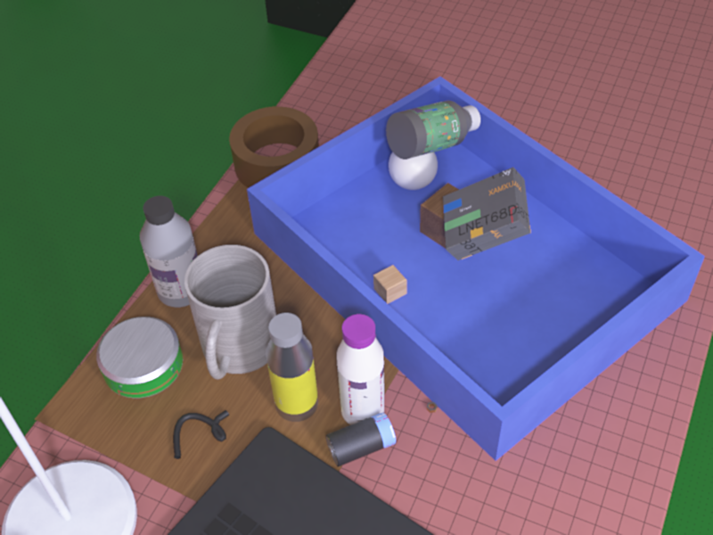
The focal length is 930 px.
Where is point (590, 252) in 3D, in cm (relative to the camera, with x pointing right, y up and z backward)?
(26.9, 1.7, -107.1)

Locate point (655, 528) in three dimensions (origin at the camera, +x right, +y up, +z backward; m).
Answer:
(0.276, -0.241, -0.859)

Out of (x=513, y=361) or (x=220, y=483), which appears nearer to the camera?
(x=220, y=483)

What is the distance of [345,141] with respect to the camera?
3.621 ft

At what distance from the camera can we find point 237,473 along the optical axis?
2.934 feet

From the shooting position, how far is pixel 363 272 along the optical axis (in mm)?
1063

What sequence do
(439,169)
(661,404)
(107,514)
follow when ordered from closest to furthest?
1. (107,514)
2. (661,404)
3. (439,169)

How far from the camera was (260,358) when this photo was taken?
976 millimetres

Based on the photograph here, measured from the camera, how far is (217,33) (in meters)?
2.413

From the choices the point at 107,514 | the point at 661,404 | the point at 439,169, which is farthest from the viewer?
the point at 439,169

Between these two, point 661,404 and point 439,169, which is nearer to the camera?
point 661,404

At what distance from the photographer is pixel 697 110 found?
1.230 meters

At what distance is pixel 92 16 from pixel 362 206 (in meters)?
1.637

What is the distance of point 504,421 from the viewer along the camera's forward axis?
0.855m

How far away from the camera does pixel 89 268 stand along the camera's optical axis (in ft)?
6.260

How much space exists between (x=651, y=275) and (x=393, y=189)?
32.1 centimetres

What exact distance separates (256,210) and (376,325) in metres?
0.211

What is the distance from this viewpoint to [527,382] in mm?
961

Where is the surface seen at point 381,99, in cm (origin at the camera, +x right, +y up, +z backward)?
(3.3, 22.8, -126.4)

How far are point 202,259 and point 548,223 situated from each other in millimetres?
417

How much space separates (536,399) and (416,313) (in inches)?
7.58

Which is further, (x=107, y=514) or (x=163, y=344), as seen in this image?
(x=163, y=344)

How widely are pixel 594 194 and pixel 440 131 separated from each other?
7.38 inches
